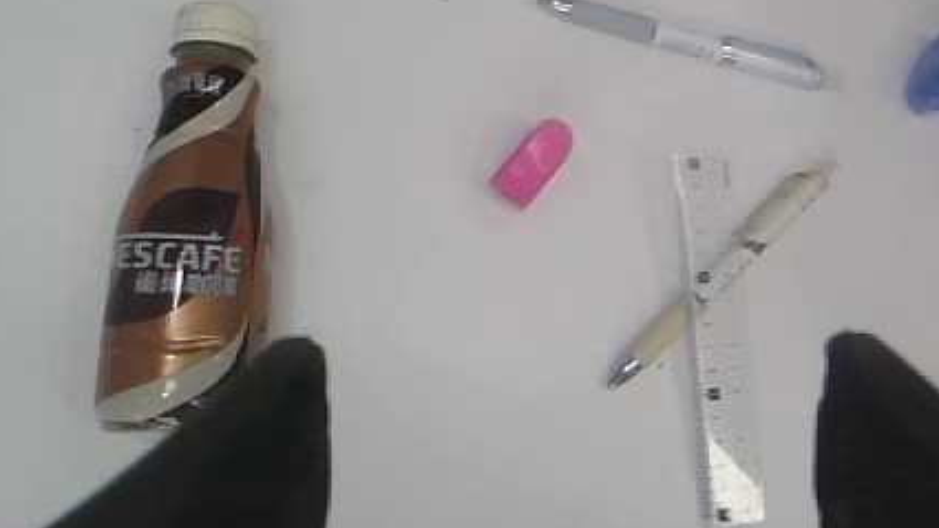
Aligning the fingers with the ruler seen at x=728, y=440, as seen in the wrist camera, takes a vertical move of 22.0 centimetres down.
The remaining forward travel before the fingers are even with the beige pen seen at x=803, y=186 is 34.8 centimetres.
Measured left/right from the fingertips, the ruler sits 6.9 centimetres to the right.
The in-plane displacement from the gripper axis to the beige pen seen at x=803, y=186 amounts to 10.7 centimetres to the right and 12.9 centimetres down.
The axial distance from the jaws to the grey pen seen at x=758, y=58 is 38.0 centimetres.
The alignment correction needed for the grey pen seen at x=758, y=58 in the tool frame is 8.9 centimetres to the right and 7.9 centimetres down.
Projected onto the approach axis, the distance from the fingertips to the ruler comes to 28.5 centimetres.
